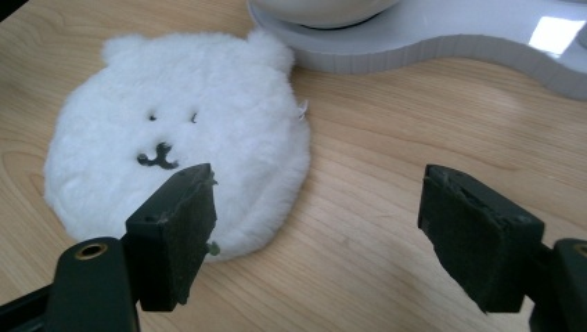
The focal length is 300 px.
How distant is the surface at x=409, y=121 from the surface at x=283, y=118?
=> 70 mm
distance camera the surface at x=283, y=118
=> 145 mm
Estimate the distance between the camera and the surface at x=86, y=217.
=> 144 mm
what is distance between the surface at x=125, y=148 and the surface at x=86, y=217
=> 38 mm
Work out which of the surface at x=242, y=314 and the surface at x=125, y=148 is closer to the camera.
=> The surface at x=242, y=314
More than 100 mm between the camera and the surface at x=316, y=127? Answer yes or no.
=> Yes
